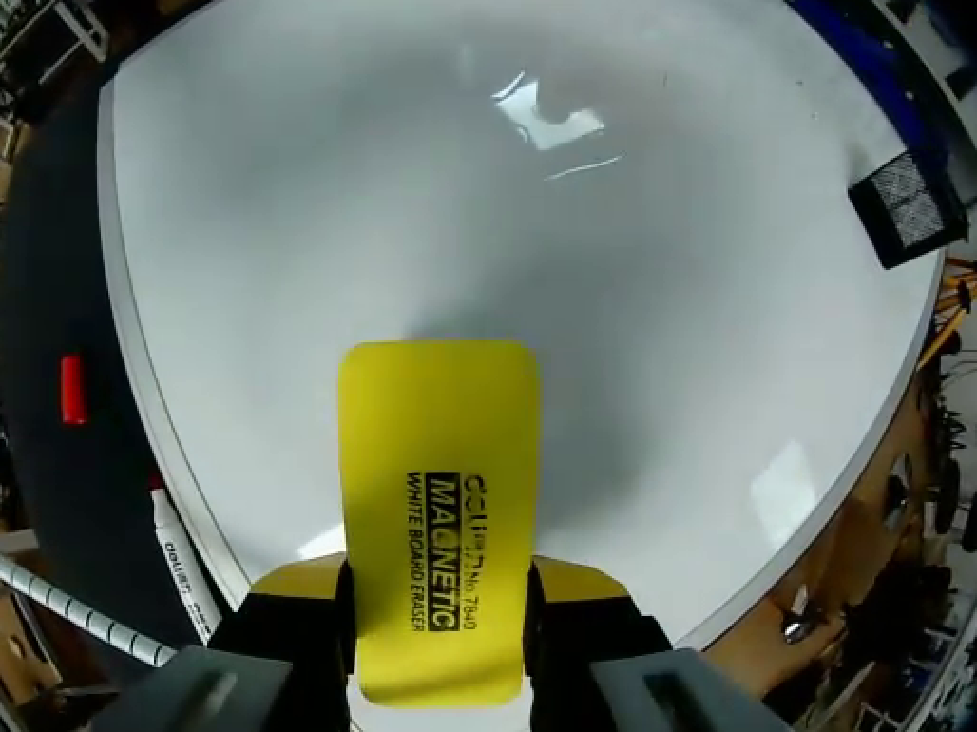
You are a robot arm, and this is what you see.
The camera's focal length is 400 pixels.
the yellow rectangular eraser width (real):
44 millimeters
